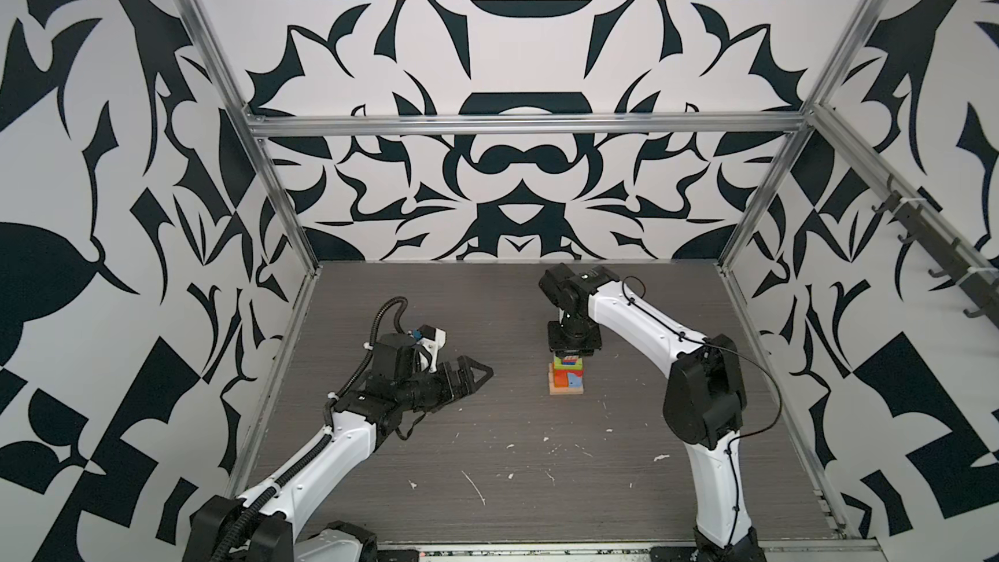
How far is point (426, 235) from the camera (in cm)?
121.7
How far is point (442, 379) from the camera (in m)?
0.739
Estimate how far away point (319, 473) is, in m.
0.496
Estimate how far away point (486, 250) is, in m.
1.264
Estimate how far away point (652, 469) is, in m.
0.879
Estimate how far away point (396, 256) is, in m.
1.265
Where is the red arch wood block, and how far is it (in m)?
(561, 377), 0.971 m
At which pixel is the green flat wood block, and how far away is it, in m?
(558, 363), 0.941 m
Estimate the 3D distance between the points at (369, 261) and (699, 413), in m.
1.006
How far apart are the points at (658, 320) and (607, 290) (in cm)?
9.9
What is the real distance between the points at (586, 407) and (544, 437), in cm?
11.9
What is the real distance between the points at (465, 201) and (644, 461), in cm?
74.1
